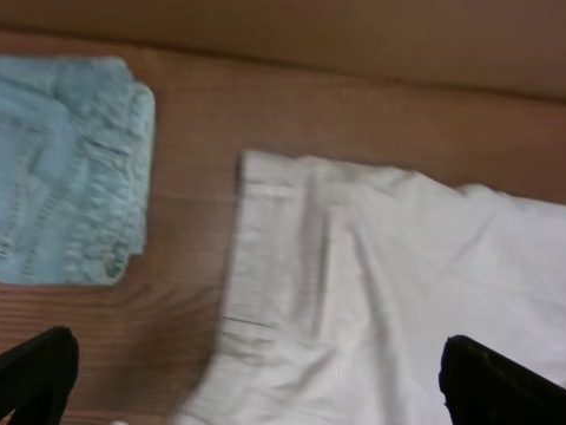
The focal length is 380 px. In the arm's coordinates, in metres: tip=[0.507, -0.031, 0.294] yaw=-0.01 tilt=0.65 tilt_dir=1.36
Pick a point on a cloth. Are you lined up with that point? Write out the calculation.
Cloth: pixel (18, 133)
Where the gripper would land if lowered vertically: (216, 298)
Error right in the picture ≈ -0.193 m
Error up in the picture ≈ 0.152 m
Picture right, in the arm's axes = (cos(yaw), sin(yaw)) = (cos(-0.01), sin(-0.01)) = (1.000, -0.010)
Picture up, in the arm's axes = (-sin(yaw), cos(yaw)) = (0.010, 1.000)
Move = error right * picture right + error up * picture up = -0.193 * (1.000, -0.010) + 0.152 * (0.010, 1.000) = (-0.191, 0.154) m
Target = tip + move = (0.507, -0.031) + (-0.191, 0.154) = (0.316, 0.123) m
Distance to move = sqrt((-0.191)^2 + 0.154^2) = 0.245 m
Lined up (within 0.02 m)? 0.245 >= 0.02, so no
